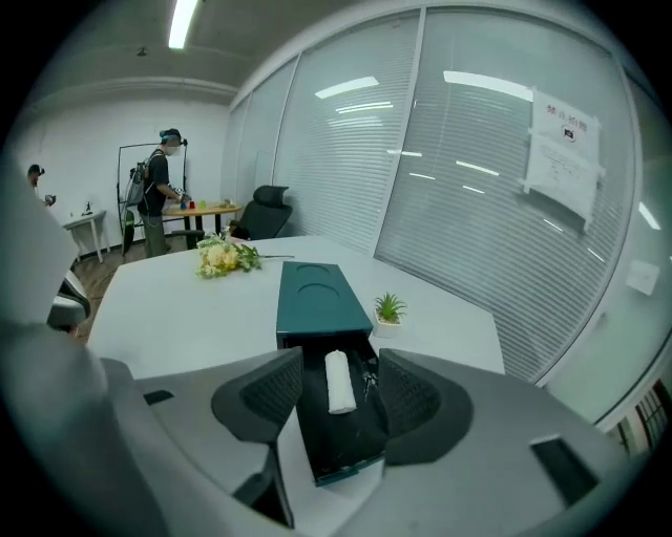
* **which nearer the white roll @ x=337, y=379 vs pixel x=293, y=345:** the white roll @ x=337, y=379
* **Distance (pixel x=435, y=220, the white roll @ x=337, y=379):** 698 mm
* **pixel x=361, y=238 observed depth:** 853 mm
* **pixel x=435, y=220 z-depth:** 613 mm
